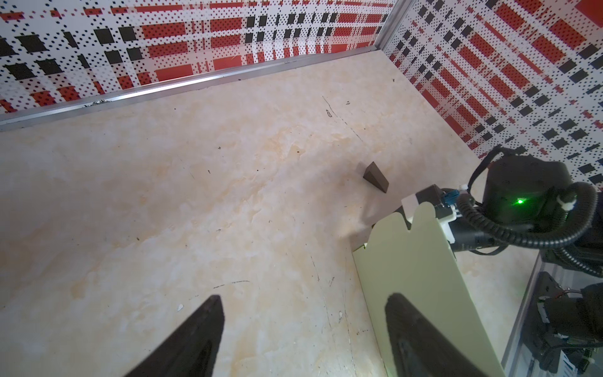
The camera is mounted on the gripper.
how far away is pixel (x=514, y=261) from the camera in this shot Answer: ~49.6 centimeters
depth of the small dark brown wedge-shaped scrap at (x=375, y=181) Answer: ~44.6 centimeters
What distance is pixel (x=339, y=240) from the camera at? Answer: ~37.7 centimeters
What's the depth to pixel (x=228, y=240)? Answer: ~31.9 centimeters
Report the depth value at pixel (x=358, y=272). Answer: ~36.0 centimeters
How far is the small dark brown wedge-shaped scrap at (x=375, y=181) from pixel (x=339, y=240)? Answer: ~14.8 centimeters
